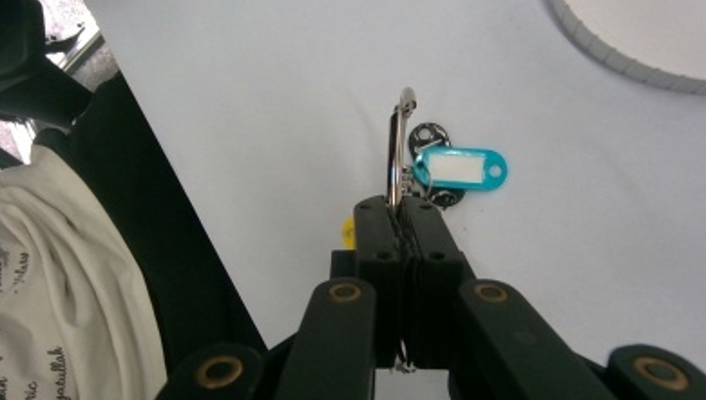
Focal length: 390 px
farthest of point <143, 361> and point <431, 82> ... Point <143, 361>.
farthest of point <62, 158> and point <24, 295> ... Point <62, 158>.
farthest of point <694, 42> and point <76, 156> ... Point <76, 156>.
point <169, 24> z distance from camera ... 28.7 cm.
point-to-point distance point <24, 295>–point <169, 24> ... 26.1 cm.
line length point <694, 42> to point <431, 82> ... 11.8 cm.
